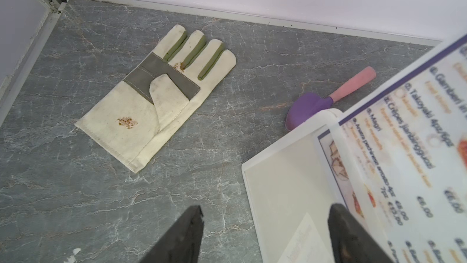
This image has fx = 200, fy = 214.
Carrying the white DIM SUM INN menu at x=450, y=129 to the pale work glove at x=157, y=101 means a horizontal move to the left in the frame.
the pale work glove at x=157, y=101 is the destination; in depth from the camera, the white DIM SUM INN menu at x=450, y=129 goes farther
